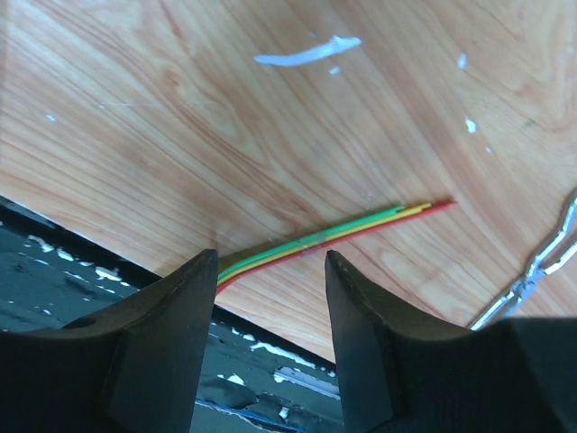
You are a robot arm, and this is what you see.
tabletop (x, y)	column 226, row 118
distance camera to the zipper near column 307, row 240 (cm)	Zipper not found.
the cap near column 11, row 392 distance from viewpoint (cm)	Not in view.
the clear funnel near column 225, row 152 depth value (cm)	Clear funnel not found.
